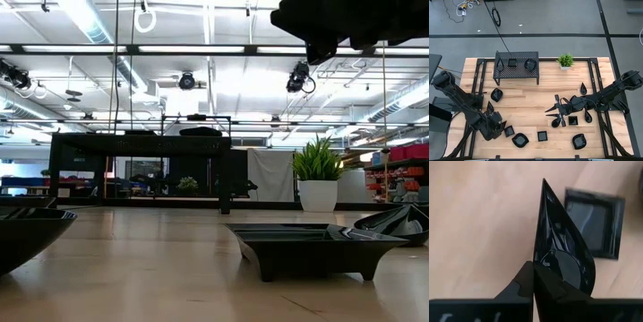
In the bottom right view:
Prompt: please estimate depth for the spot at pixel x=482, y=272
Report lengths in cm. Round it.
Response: 15 cm

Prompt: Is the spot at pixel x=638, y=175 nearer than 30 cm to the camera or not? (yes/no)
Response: yes

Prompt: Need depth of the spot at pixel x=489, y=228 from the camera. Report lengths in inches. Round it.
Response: 6 in

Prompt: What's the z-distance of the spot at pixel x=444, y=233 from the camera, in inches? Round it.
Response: 5 in

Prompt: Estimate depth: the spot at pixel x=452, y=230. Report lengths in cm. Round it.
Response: 14 cm

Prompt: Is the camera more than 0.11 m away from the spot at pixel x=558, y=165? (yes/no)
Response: yes

